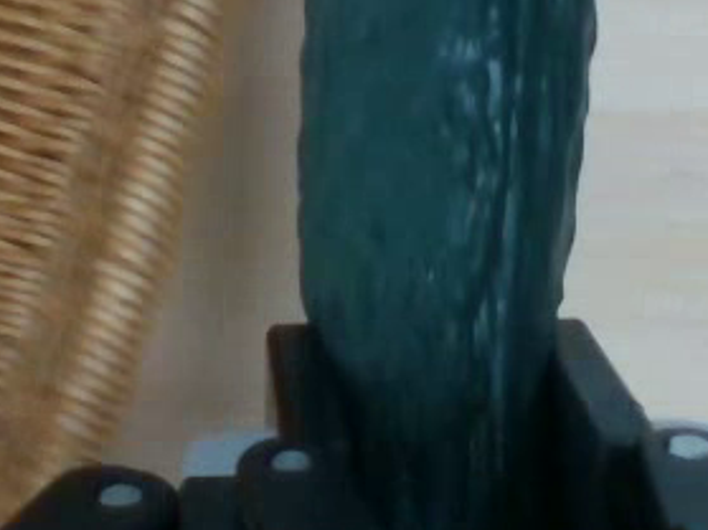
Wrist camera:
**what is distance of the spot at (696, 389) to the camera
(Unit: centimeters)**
31.6

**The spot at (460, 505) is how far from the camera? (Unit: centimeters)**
17.7

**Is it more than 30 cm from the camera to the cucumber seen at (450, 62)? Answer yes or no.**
No

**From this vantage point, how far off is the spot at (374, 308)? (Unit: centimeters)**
17.5

